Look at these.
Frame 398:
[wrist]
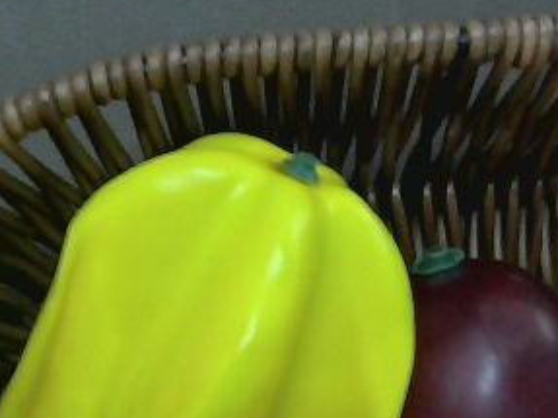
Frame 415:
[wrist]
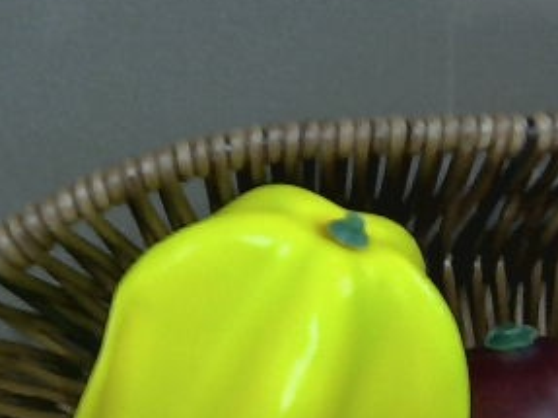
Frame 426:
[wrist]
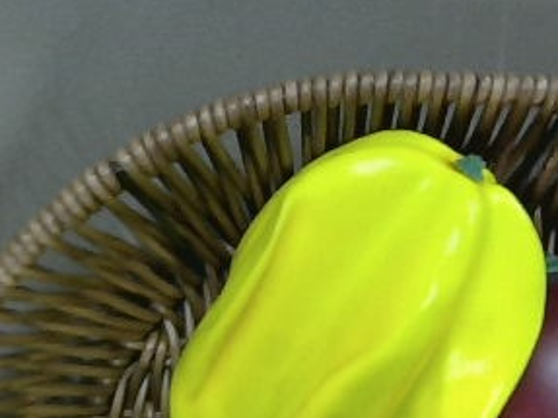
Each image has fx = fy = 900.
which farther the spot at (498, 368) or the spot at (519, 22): the spot at (519, 22)
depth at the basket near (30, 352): 22.0 centimeters
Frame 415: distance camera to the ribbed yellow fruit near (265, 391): 13.6 centimeters
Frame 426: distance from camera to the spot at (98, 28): 23.0 centimeters
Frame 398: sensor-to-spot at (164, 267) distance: 14.0 centimeters
